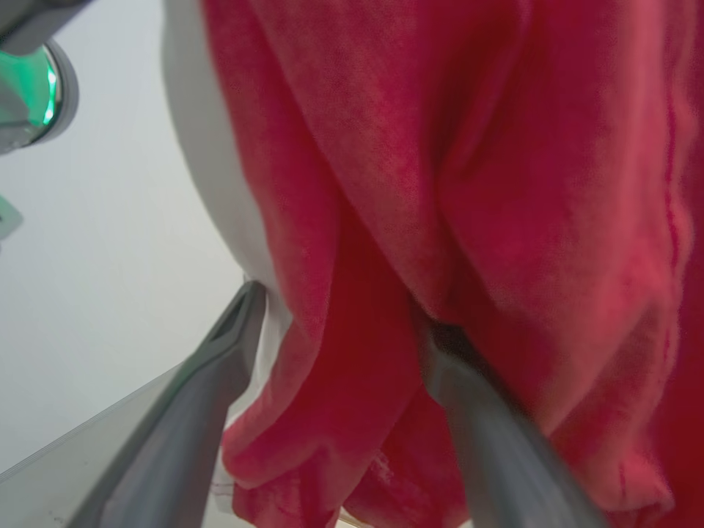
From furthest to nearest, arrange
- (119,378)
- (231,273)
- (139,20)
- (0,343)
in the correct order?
(231,273) → (119,378) → (139,20) → (0,343)

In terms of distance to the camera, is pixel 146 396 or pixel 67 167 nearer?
pixel 67 167

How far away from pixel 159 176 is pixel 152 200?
0.168 ft

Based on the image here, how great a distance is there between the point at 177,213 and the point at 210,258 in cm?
15.3

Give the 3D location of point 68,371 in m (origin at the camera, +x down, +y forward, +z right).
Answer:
(0.197, 0.603, -0.518)

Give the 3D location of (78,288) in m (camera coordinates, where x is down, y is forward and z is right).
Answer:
(0.044, 0.589, -0.483)

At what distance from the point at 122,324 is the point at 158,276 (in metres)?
0.120

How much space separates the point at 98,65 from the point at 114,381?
593 millimetres

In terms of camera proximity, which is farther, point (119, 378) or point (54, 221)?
point (119, 378)

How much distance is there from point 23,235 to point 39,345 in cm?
19.1

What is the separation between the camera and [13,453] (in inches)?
21.44

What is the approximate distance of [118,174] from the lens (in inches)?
24.03

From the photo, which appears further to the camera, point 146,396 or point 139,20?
point 146,396

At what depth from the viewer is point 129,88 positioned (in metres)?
0.595

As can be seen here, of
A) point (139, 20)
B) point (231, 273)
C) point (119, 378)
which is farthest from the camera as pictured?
point (231, 273)

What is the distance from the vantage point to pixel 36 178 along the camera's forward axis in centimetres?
49.8

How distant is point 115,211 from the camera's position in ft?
2.032

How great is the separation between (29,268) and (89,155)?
0.208 m

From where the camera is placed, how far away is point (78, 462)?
63.5 cm

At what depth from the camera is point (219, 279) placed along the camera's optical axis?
0.905 m

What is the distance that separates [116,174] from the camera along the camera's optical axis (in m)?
0.605

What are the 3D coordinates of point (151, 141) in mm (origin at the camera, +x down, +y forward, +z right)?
(-235, 653, -385)

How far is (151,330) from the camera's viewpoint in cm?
74.9
